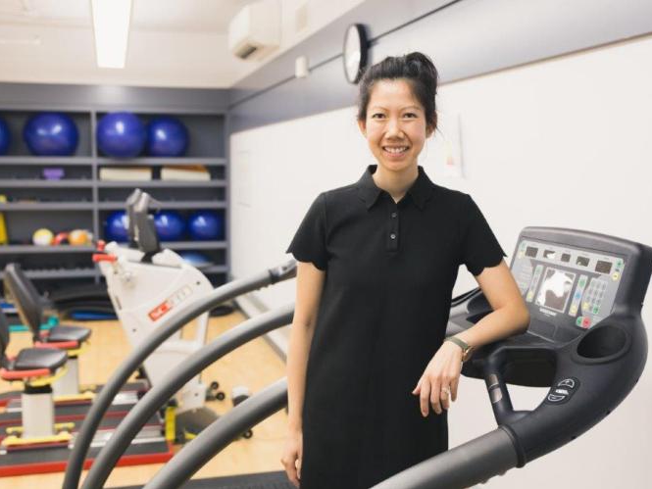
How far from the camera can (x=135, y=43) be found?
7.88m

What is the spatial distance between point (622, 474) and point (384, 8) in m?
2.47

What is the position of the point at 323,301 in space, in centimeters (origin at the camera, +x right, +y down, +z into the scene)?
(-1, 12, 161)

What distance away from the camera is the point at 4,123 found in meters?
7.66

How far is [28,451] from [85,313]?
355 cm

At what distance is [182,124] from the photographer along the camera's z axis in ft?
26.9

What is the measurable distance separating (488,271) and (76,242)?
6.90m

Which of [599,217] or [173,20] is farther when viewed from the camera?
[173,20]

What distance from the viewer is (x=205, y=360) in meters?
2.61

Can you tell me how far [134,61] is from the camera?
792 cm

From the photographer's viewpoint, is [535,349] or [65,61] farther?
[65,61]

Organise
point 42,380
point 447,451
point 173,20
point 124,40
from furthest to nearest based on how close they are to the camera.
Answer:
point 173,20 > point 124,40 > point 42,380 > point 447,451

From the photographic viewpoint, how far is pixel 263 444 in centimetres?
415

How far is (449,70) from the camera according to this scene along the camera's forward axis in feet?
10.4

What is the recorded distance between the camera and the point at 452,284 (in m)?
1.57

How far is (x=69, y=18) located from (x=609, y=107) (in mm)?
6207

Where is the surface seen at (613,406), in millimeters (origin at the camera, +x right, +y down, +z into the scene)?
(501, 282, 1327)

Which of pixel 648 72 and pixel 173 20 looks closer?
pixel 648 72

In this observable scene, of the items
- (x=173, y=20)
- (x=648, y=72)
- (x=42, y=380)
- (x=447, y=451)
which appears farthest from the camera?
(x=173, y=20)

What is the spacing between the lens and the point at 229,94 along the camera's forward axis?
8152 mm

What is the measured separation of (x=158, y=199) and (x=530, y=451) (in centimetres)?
730

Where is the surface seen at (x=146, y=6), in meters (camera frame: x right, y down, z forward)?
(-1.57, -2.08, 6.69)

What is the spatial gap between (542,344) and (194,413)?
3.14m
